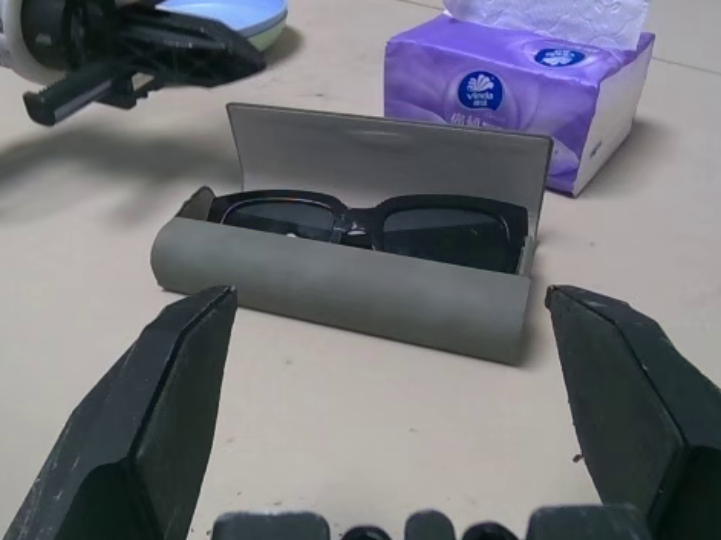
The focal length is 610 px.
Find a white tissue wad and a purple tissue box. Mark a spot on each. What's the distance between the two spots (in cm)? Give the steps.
White tissue wad: pixel (602, 16), depth ≈ 30.3 cm
Purple tissue box: pixel (455, 72), depth ≈ 31.7 cm
Gap in the image plane ≈ 7.6 cm
Depth gap = 31.7 - 30.3 = 1.4 cm
Total distance = √(gap in the image plane² + depth gap²) = √(7.6² + 1.4²) = 7.7 cm
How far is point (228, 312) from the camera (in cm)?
11.9
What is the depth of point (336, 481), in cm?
18.6
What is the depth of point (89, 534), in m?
0.07
